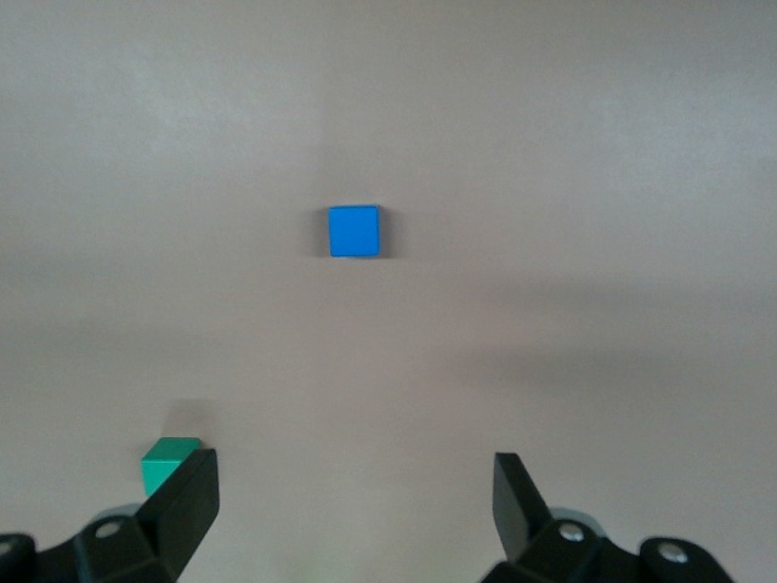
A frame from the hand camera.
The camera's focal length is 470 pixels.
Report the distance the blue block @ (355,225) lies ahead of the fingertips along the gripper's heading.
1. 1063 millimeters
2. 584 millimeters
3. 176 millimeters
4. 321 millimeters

4.

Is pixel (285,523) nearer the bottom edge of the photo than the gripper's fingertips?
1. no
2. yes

2.

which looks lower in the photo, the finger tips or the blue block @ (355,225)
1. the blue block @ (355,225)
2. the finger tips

2.

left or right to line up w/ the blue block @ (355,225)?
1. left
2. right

1.

